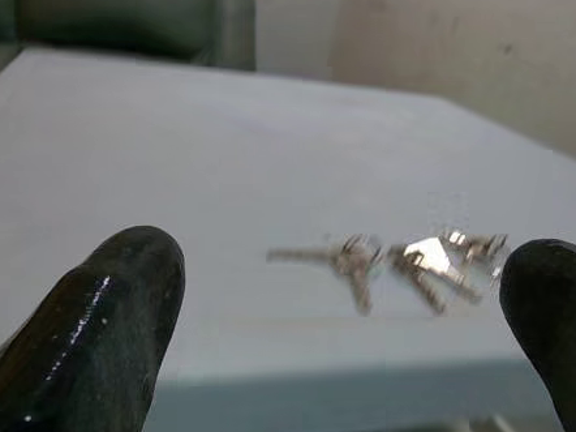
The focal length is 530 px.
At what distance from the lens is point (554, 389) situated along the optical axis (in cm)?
8.6

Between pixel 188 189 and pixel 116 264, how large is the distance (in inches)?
12.88

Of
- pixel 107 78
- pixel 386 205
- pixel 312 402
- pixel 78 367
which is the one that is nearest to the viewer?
pixel 78 367

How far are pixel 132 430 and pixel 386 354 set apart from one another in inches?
7.14

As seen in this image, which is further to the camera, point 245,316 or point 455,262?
point 455,262

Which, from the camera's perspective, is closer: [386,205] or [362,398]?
[362,398]

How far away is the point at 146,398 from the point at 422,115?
805 mm

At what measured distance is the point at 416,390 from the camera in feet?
0.775

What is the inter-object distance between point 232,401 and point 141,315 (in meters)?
0.140

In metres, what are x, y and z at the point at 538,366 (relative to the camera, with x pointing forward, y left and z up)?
(0.091, -0.044, -0.027)

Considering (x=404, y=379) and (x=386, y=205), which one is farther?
(x=386, y=205)

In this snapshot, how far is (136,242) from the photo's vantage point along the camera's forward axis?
0.301 feet

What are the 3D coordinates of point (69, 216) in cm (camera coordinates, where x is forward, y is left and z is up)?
(33.1, 13.5, 0.0)

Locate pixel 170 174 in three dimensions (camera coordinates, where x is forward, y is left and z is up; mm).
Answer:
(428, 95, 33)

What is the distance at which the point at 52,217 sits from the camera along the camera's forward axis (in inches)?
12.80

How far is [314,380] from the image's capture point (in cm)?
22.2

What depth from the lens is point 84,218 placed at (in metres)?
0.332

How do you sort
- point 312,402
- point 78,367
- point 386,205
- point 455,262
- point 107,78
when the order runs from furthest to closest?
point 107,78, point 386,205, point 455,262, point 312,402, point 78,367

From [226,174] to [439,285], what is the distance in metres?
0.210

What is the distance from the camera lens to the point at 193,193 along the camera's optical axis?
0.395 metres

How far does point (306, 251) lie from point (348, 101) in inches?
22.57

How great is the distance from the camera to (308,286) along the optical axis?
29.2cm

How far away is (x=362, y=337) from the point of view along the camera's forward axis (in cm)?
25.5
